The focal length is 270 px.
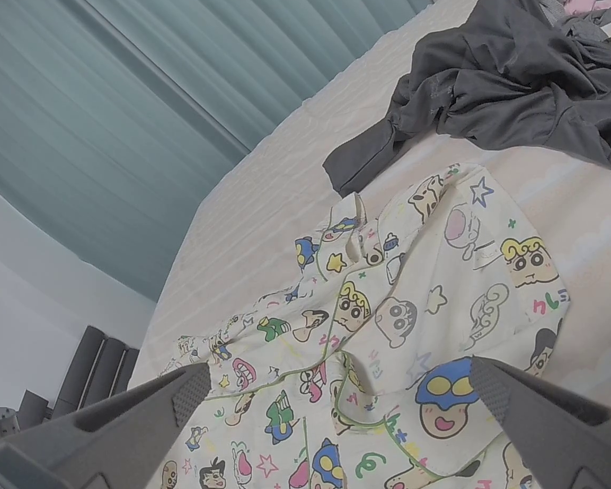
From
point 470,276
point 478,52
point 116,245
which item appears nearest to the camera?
point 470,276

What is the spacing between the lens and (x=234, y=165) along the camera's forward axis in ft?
5.146

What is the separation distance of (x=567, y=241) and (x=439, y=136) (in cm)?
22.2

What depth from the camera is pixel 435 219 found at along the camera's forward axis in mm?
229

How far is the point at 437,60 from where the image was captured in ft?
0.835

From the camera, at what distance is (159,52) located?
1.136 metres

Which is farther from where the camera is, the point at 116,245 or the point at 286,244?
the point at 116,245

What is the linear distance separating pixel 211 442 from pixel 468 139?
0.487 metres

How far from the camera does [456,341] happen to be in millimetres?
161

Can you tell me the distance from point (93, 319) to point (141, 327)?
0.403 metres

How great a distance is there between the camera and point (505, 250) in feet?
0.556

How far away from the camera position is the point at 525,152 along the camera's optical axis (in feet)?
0.685

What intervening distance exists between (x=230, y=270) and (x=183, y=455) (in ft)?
1.155

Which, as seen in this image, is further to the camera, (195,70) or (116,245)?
(116,245)

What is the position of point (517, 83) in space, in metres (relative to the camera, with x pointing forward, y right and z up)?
(0.201, 0.212, 0.162)

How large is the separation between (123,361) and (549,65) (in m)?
2.506

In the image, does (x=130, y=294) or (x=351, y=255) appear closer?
(x=351, y=255)

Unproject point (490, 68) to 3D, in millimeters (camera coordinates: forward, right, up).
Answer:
(216, 192, 185)

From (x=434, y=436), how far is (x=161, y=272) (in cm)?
238.9

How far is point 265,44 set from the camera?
3.792 ft

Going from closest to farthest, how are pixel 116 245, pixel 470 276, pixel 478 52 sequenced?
pixel 470 276 < pixel 478 52 < pixel 116 245

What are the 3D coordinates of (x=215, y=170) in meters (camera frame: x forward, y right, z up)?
(1.594, -0.545, 0.437)

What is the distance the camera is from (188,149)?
4.933ft
